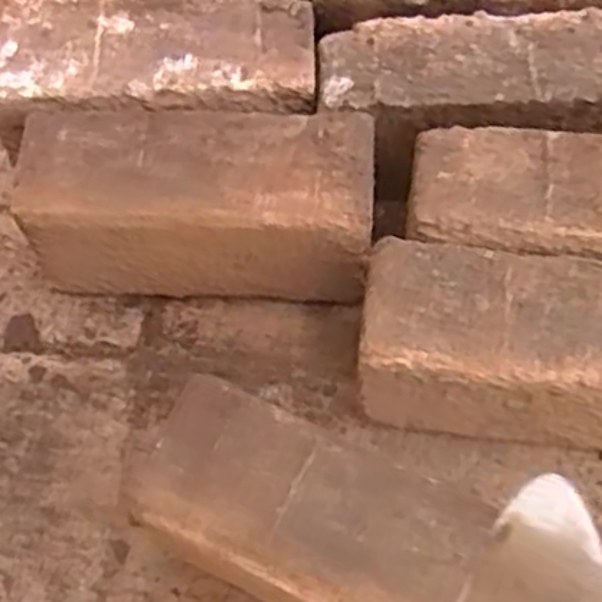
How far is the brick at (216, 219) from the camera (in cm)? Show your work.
Endpoints: (11, 206), (372, 206)
Real span ≈ 23.0 cm
Span in the image = 372 − 11 = 361 px
Focal length ≈ 900 px
Depth = focal length × real span / span in the image = 900 × 23.0 / 361 = 57.3 cm
